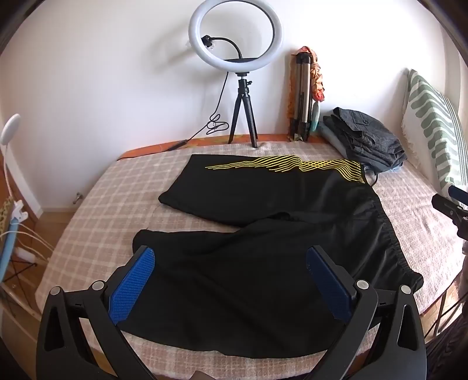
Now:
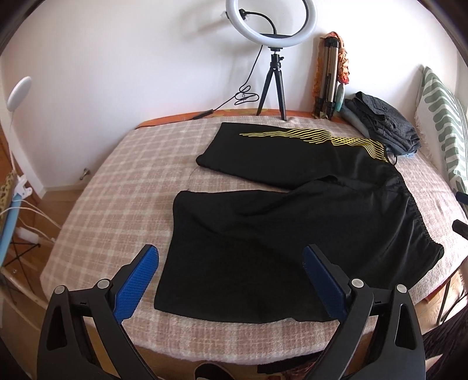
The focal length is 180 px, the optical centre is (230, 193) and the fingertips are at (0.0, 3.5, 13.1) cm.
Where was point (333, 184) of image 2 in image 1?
[284, 221]
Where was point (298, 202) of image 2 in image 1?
[245, 242]
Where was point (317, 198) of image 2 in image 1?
[265, 236]
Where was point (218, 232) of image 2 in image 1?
[166, 271]
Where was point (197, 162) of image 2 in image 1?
[159, 200]
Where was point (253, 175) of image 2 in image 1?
[207, 213]
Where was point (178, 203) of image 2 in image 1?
[136, 242]
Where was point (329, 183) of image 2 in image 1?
[280, 220]
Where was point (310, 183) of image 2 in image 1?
[258, 222]
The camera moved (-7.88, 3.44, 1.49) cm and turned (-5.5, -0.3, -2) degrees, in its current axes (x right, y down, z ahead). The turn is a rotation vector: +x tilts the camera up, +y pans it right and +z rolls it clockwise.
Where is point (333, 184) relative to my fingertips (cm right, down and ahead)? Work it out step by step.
Match in image 1: (284, 221)
Lens distortion: too large to triangulate
Depth by eye ≈ 25.4 cm
Right of the camera ≈ 16.3 cm
Down from the camera ≈ -1.4 cm
Offset = (right, down, depth) − fingertips = (16.3, -1.4, 25.4) − (0.0, 3.5, 13.1) = (16.3, -4.9, 12.3) cm
Between the fingers? no
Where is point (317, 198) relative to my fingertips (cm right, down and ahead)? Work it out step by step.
Match in image 1: (265, 236)
Lens distortion: too large to triangulate
Depth by eye ≈ 24.5 cm
Right of the camera ≈ 12.8 cm
Down from the camera ≈ 0.6 cm
Offset = (right, down, depth) − fingertips = (12.8, 0.6, 24.5) − (0.0, 3.5, 13.1) = (12.8, -2.9, 11.4) cm
Between the fingers? no
